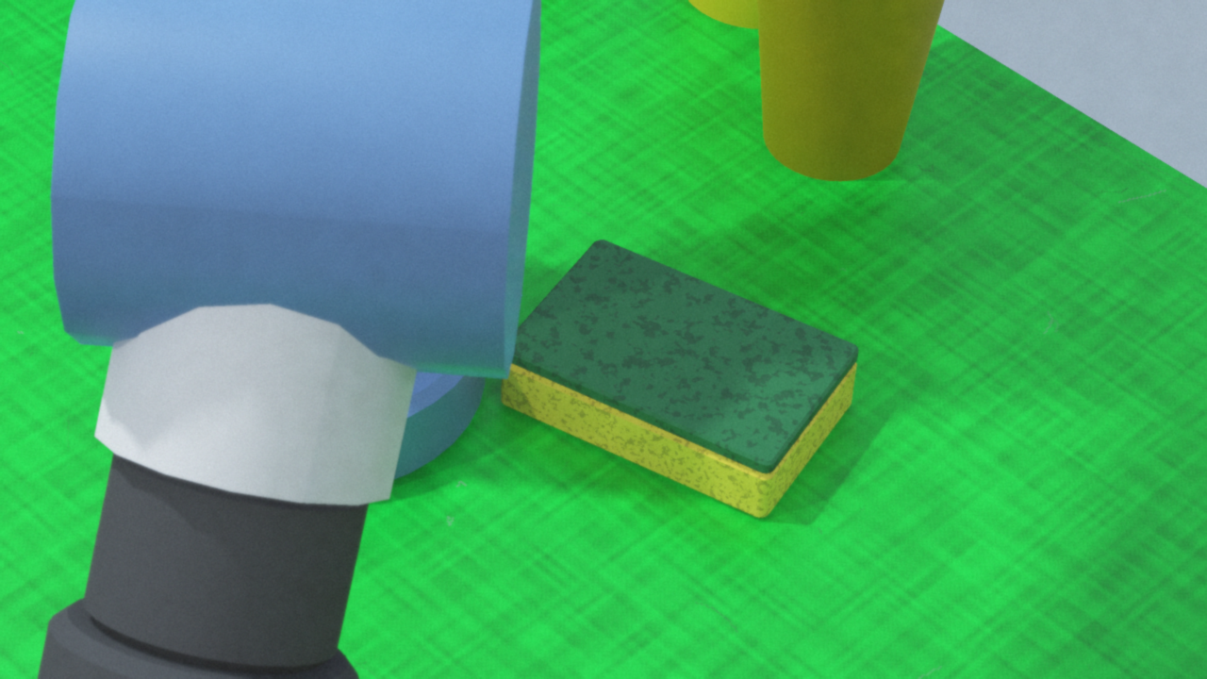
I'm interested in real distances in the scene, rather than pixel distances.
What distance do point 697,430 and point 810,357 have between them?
0.054m

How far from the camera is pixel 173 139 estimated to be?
0.645 meters

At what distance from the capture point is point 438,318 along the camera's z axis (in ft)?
2.159

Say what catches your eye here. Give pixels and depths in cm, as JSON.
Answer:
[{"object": "sponge", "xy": [680, 376], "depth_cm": 103.1}]

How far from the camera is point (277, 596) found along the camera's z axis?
0.677 meters

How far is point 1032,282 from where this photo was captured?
3.658ft

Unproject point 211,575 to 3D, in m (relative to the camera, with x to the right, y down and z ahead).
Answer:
(-0.086, 0.052, 0.672)

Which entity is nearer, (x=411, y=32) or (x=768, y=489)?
(x=411, y=32)

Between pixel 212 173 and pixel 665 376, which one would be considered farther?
pixel 665 376

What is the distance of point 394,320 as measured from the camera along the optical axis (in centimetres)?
66.0

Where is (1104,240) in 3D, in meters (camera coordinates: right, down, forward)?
(0.186, -0.036, 1.133)

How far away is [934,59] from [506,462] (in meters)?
0.280

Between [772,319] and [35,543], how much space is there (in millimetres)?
260

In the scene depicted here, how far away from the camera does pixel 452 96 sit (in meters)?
0.647

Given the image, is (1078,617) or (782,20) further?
(782,20)

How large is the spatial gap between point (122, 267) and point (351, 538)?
84 millimetres

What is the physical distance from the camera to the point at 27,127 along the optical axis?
115.2 centimetres

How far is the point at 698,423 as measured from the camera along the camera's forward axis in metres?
1.015
